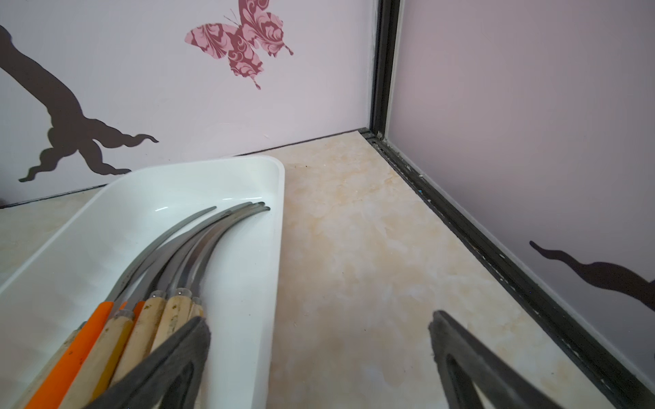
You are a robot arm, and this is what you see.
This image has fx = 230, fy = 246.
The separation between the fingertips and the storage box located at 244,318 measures 17.5 cm.
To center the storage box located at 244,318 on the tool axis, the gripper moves 8.0 cm to the left and 12.2 cm down.
